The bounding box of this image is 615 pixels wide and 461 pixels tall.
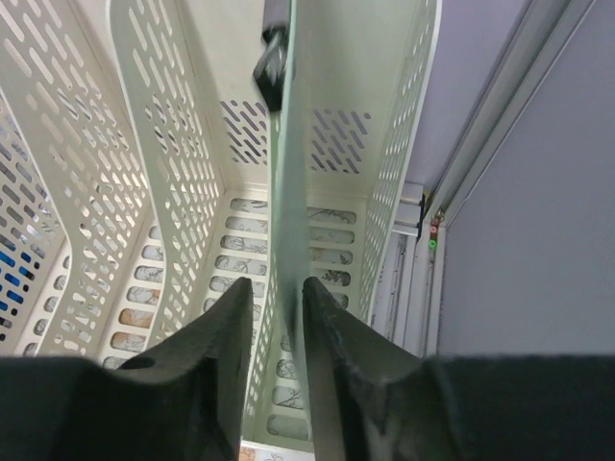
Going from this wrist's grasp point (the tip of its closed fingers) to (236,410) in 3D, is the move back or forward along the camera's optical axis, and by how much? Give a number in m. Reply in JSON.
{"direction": "back", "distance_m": 0.047}

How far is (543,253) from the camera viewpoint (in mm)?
263

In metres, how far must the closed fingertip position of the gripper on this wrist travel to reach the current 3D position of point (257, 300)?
0.262

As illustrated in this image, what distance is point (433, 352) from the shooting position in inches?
16.98

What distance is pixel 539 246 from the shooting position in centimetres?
26.9

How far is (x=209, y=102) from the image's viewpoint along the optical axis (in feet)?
1.151

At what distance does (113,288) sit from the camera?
0.394 meters

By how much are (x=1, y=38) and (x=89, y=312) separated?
0.227 metres

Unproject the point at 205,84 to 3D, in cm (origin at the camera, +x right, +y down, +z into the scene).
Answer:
(-8.4, -11.8, 33.4)

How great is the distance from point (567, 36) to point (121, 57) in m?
0.278

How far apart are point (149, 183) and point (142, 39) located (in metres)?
0.087

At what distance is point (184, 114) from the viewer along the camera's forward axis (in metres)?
0.309

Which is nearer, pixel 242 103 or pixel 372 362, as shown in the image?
pixel 372 362

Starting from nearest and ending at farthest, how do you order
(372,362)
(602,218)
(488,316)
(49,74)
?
1. (372,362)
2. (602,218)
3. (49,74)
4. (488,316)

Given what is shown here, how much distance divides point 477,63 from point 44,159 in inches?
13.26

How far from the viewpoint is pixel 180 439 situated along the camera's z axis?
55 millimetres

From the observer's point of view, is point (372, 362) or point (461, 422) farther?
point (372, 362)

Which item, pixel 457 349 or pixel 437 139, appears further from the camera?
pixel 437 139

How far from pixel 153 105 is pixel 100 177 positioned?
123 millimetres

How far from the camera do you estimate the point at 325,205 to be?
1.482ft

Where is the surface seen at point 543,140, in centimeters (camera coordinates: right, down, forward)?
(16.0, -6.1, 29.3)

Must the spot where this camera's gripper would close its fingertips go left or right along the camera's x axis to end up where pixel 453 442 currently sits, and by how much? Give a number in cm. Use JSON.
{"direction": "right", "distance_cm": 2.2}

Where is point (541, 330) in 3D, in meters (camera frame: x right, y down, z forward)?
(0.135, 0.058, 0.248)

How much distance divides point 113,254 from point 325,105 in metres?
0.241

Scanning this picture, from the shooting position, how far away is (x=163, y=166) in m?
0.285

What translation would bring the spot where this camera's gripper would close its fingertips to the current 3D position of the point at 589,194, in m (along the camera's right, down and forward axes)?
(0.158, -0.039, 0.077)

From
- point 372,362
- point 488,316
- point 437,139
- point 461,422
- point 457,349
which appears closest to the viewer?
point 461,422
